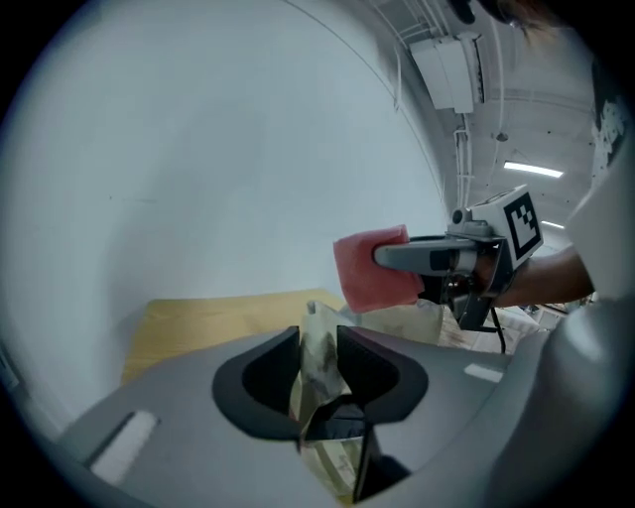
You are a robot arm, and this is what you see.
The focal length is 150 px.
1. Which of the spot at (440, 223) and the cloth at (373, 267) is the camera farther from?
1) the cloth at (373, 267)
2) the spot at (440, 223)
2)
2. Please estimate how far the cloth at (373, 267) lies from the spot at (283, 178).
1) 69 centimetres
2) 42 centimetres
2)
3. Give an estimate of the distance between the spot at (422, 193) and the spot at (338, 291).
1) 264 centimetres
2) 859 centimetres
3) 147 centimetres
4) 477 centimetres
3)
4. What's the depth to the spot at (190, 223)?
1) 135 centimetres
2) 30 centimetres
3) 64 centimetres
2)
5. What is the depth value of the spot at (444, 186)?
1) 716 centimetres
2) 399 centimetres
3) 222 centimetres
3)
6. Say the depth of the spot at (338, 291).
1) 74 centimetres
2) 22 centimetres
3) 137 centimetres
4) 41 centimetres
1)
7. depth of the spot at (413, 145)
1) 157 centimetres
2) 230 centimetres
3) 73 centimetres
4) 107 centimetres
4)
